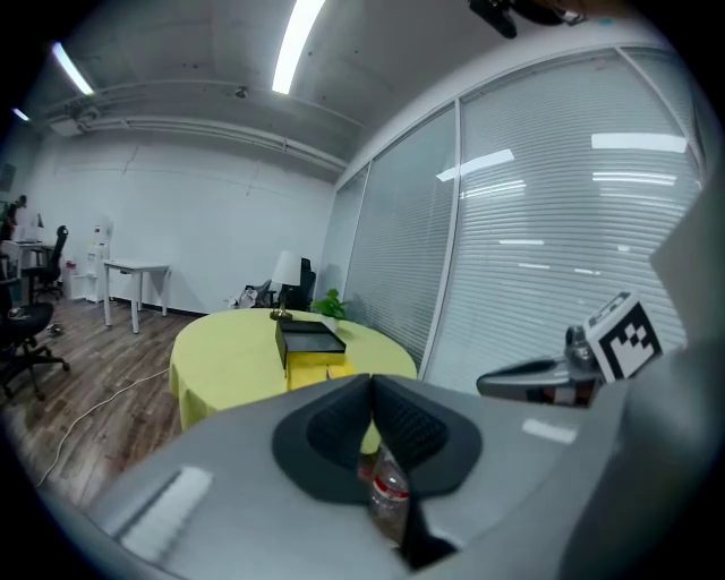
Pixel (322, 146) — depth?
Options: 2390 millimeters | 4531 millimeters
2390 millimeters
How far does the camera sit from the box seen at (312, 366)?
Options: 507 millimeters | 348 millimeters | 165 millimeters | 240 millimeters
507 millimeters
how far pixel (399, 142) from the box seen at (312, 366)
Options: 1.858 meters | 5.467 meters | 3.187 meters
1.858 meters
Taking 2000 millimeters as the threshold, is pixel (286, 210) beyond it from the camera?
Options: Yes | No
Yes
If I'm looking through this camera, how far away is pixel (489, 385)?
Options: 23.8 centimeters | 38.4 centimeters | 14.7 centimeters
14.7 centimeters
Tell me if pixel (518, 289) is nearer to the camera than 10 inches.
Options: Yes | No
No
